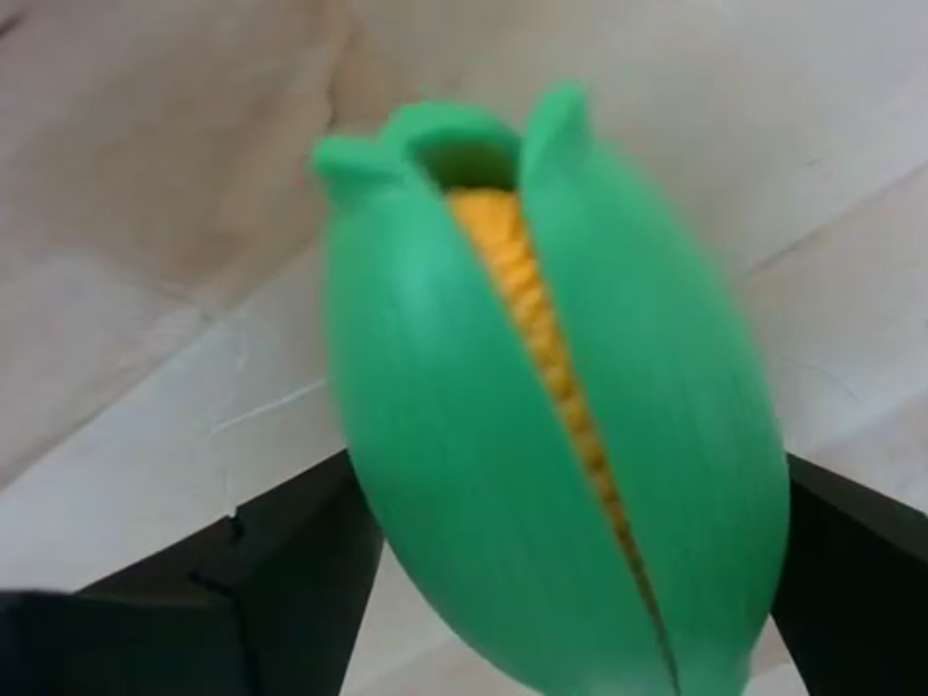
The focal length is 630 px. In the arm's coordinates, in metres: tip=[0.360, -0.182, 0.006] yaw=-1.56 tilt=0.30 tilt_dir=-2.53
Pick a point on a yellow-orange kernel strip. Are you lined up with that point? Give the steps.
Yellow-orange kernel strip: pixel (544, 368)
Going straight down, the gripper lands at: (560, 463)
Error right in the image ≈ -0.008 m
Error up in the image ≈ 0.034 m
Image right, in the arm's axes = (cos(yaw), sin(yaw)) = (cos(-1.56), sin(-1.56)) = (0.011, -1.000)
Image up, in the arm's axes = (-sin(yaw), cos(yaw)) = (1.000, 0.011)
Move = error right * image right + error up * image up = -0.008 * (0.011, -1.000) + 0.034 * (1.000, 0.011) = (0.034, 0.008) m
Target = tip + move = (0.360, -0.182) + (0.034, 0.008) = (0.394, -0.174) m
Length of the move = sqrt(0.034^2 + 0.008^2) = 0.035 m
Lined up (within 0.02 m)? 0.035 >= 0.02, so no
